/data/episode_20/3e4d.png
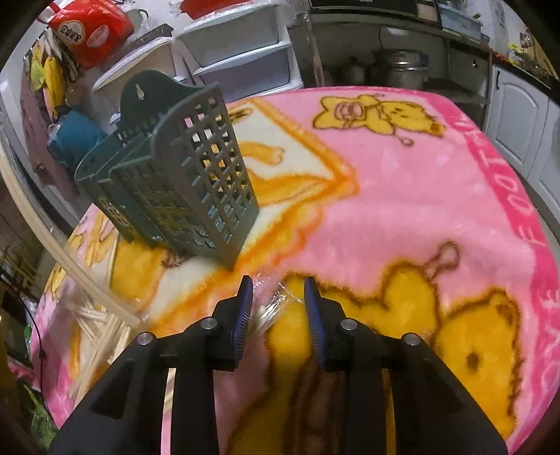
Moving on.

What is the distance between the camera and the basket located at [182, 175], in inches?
4.2

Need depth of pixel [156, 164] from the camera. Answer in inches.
3.7

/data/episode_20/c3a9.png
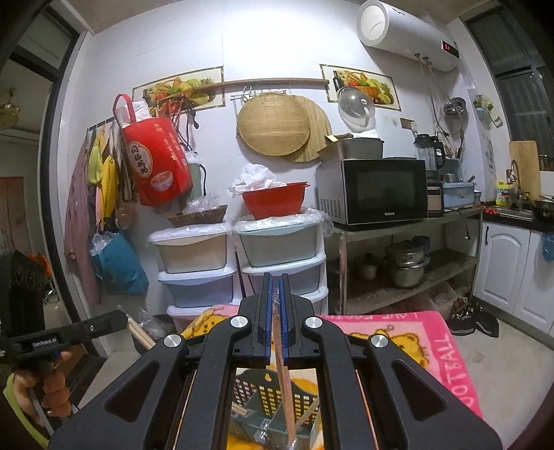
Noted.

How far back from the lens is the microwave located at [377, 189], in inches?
29.9

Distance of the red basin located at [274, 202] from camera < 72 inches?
yes

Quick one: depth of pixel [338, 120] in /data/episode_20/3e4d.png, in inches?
11.1

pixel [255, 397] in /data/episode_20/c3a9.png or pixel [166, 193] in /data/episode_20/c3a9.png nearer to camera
pixel [255, 397] in /data/episode_20/c3a9.png

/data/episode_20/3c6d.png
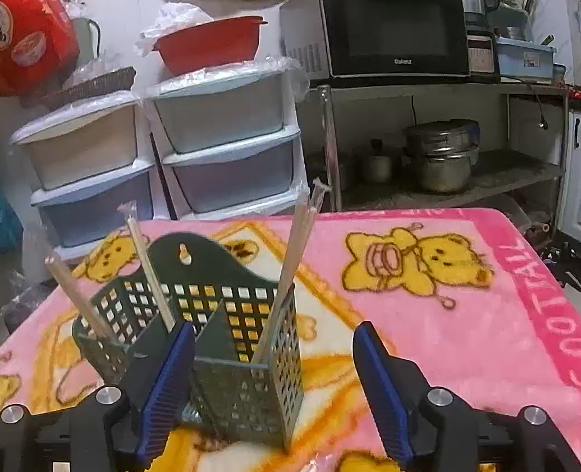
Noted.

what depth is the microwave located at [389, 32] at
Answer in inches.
27.9

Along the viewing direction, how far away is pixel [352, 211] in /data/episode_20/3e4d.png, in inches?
6.7

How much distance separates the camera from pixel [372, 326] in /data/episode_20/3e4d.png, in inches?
4.4

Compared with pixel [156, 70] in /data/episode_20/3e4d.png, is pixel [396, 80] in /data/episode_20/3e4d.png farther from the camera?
yes

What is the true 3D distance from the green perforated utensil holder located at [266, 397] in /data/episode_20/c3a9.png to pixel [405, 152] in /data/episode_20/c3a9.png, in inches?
58.8

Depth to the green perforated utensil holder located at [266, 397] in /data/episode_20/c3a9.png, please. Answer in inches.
10.5

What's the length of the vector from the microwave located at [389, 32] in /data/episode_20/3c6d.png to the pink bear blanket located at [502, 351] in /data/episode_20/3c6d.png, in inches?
29.3

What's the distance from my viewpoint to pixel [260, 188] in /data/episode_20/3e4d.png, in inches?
8.6

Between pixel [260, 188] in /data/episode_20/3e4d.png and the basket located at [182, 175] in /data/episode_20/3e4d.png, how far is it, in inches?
4.6

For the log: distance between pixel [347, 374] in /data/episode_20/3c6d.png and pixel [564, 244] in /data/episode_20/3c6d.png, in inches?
60.4

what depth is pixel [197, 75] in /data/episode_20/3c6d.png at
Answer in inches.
26.4

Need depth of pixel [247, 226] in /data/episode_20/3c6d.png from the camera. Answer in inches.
25.0

